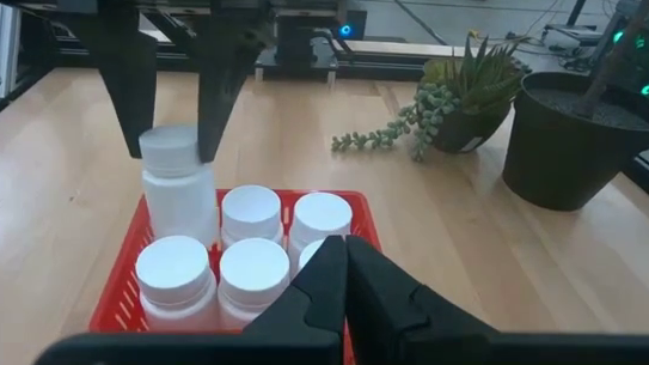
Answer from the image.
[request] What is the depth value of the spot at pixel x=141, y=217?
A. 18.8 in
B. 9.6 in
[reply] B
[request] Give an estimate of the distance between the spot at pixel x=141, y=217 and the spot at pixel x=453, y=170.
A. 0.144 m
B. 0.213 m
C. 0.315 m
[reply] C
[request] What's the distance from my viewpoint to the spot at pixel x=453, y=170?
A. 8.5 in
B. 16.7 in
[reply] B
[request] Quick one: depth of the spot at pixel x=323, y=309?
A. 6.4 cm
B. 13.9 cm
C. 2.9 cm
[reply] A
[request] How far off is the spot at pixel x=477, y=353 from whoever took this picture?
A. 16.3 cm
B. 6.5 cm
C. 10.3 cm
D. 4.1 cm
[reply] D
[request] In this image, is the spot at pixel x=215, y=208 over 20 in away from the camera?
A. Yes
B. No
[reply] B
